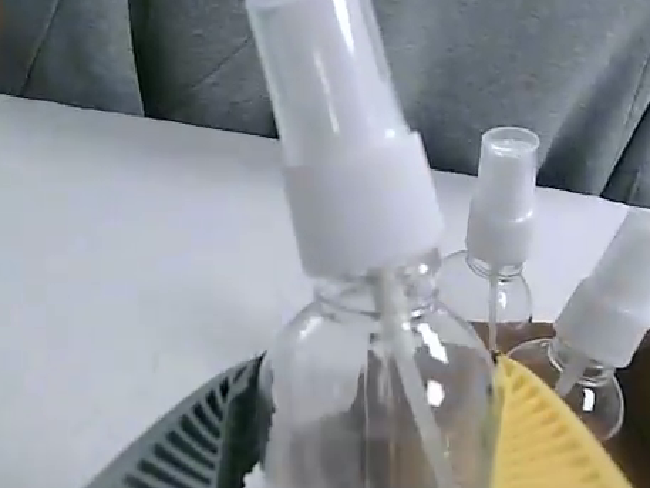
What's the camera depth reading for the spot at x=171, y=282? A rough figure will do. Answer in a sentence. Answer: I'd say 35 centimeters.
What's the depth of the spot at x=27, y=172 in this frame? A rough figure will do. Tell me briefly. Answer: Estimated at 41 centimeters.
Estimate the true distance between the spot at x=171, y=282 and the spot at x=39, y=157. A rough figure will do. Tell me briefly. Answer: ~15 centimeters
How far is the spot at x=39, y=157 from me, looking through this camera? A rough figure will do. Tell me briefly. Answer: Depth: 43 centimeters.
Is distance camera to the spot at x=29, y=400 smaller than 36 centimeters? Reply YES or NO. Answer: YES.
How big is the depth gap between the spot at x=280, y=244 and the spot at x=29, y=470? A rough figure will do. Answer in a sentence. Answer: Depth difference is 14 centimeters.
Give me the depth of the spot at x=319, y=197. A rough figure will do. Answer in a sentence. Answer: The camera is 9 centimeters from the spot at x=319, y=197.
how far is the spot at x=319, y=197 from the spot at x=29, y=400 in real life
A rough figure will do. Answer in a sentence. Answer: The distance is about 23 centimeters.
